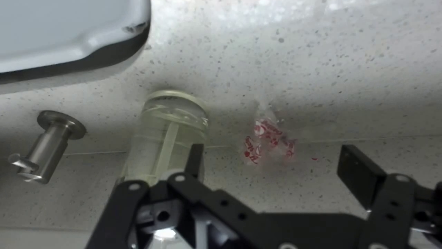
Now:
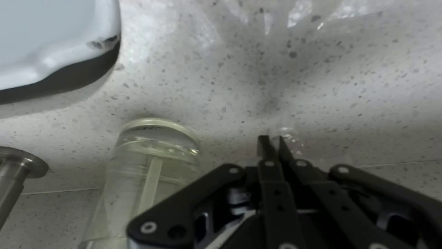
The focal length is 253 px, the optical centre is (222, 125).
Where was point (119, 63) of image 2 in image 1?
[148, 44]
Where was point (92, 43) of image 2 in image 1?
[126, 28]
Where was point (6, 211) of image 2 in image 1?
[56, 161]
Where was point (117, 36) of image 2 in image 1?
[146, 23]
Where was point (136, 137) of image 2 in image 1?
[157, 105]
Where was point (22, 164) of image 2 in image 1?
[66, 126]
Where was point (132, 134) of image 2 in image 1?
[154, 103]
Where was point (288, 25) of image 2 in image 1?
[276, 16]
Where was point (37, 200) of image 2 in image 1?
[75, 160]
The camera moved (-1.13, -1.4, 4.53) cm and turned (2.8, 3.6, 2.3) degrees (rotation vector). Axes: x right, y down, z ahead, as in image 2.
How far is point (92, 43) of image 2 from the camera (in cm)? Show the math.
Same point in image 1: (126, 28)
Lens distortion: small
Corrected for the turn = (126, 28) rotated by (-2.8, -3.6, -2.3) degrees = (106, 44)
Disparity in x = 106 - 92 = 14 px
Pixels from centre = 106 - 222 = -116 px
Depth = (focal length * move right - pixels from centre * move ahead) / disparity = (253 * (-1.13) - (-116) * 4.53) / 14 = (-285.89 - (-525.48)) / 14 = 239.59 / 14 = 17.1 cm
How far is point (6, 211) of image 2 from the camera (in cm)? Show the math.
Same point in image 1: (56, 161)
Lens distortion: small
Corrected for the turn = (56, 161) rotated by (-2.8, -3.6, -2.3) degrees = (33, 183)
Disparity in y = 183 - 211 = -28 px
Pixels from centre = 183 - 125 = 58 px
Depth = (focal length * move down - pixels from centre * move ahead) / disparity = (253 * (-1.4) - 58 * 4.53) / (-28) = (-354.2 - 262.74) / (-28) = -616.94 / (-28) = 22.0 cm
